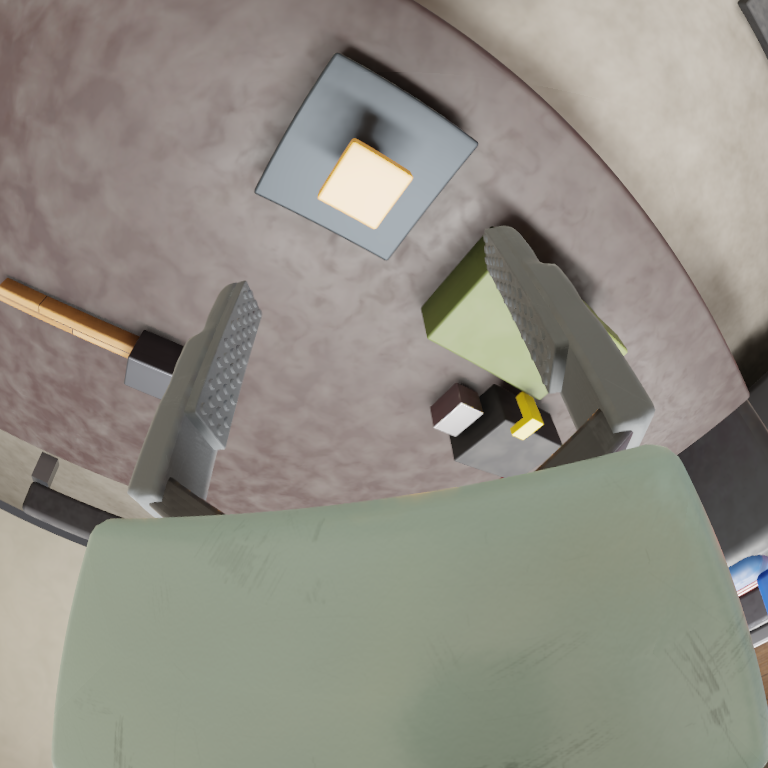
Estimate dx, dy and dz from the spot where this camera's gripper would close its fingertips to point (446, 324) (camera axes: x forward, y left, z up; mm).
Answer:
(244, -66, 19)

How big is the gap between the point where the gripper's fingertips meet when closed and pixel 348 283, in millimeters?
278

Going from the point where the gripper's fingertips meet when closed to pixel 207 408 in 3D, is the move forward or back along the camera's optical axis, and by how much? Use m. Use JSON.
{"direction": "back", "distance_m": 0.039}

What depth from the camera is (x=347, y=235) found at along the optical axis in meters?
0.31

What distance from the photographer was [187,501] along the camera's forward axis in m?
0.07

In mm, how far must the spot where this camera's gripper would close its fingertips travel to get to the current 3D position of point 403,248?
262

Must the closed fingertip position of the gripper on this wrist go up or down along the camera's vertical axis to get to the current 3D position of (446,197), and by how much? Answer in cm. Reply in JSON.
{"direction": "up", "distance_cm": 13.4}

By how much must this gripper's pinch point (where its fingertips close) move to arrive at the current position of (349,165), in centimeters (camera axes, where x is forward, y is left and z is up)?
(8.3, 1.5, 9.2)

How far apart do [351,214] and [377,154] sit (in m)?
0.04

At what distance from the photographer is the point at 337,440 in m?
0.58

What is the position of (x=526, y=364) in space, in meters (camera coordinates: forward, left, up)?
(0.416, -0.156, 0.021)

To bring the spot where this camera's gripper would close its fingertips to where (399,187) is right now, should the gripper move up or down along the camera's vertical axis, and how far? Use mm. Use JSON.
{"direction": "up", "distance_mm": 83}

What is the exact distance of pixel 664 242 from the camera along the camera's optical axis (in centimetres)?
36.5

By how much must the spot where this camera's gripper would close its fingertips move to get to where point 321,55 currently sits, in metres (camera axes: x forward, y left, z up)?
(0.109, 0.044, 0.224)

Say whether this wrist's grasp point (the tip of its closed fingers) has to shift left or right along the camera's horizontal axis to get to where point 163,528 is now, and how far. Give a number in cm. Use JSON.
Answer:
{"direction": "left", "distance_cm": 2.4}

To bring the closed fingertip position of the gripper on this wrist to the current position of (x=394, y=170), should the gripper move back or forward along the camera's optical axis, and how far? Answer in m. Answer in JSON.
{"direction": "forward", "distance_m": 0.087}

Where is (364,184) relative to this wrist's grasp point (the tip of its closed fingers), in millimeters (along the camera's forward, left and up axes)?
(92, 6, 84)

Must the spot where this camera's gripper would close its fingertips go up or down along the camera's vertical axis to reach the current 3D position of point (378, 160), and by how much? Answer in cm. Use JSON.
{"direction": "up", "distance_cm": 9.5}

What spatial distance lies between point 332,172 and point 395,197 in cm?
4.2

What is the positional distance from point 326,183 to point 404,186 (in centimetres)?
4.8
